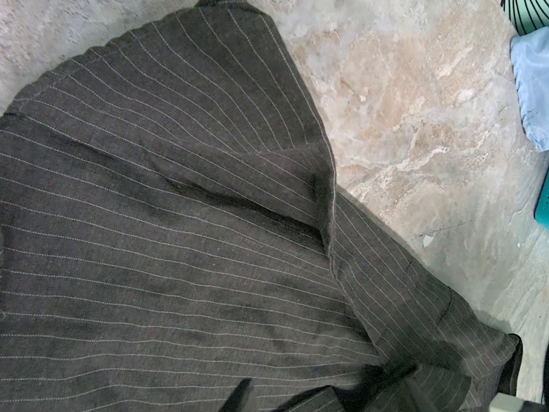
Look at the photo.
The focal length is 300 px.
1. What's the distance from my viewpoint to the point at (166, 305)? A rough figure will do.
0.24 metres.
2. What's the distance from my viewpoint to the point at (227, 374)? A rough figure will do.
0.27 metres.
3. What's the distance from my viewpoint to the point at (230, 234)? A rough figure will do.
0.26 metres.
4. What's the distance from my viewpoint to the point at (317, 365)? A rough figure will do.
0.31 metres.
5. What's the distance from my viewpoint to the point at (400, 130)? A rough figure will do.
0.32 metres.
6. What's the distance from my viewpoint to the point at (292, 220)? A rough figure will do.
0.28 metres.
